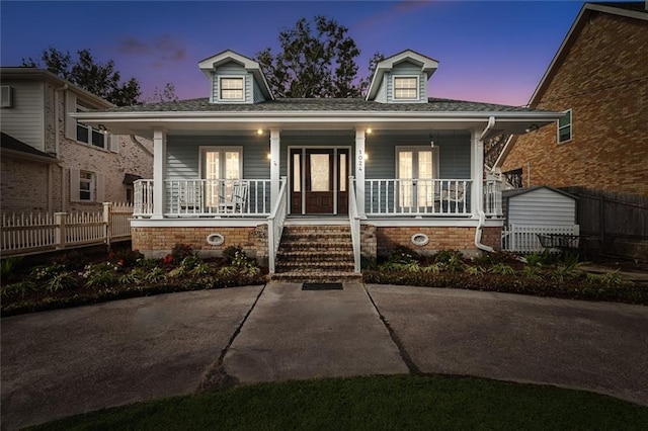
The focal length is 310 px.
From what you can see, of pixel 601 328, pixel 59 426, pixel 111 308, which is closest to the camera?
pixel 59 426

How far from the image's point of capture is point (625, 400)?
2453 mm

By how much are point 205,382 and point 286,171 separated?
8.20 m

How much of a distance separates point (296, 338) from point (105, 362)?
193 centimetres

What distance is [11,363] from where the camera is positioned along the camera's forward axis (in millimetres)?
3176

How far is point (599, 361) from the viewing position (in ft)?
10.2

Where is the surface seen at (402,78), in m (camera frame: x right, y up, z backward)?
(2.61, 4.57, -10.44)

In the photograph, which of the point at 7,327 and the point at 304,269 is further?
the point at 304,269

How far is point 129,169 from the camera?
657 inches

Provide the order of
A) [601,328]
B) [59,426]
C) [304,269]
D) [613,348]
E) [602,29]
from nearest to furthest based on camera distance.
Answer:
[59,426] → [613,348] → [601,328] → [304,269] → [602,29]

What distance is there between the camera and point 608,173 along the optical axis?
1114cm

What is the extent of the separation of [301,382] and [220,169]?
8743mm

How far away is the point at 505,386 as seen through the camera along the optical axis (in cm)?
257

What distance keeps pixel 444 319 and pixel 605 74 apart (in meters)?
13.1

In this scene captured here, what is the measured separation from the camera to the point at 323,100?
11.8 m

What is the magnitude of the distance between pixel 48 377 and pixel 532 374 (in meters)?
4.40

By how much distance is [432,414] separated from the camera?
7.23 feet

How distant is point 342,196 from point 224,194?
3.77 metres

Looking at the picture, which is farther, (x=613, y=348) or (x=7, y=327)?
(x=7, y=327)

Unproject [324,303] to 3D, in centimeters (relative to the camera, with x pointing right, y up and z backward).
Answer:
(1, -140, -503)

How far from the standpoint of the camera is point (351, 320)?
167 inches

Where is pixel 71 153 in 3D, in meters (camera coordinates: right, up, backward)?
(-10.63, 2.62, -13.20)

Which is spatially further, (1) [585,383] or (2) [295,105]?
(2) [295,105]
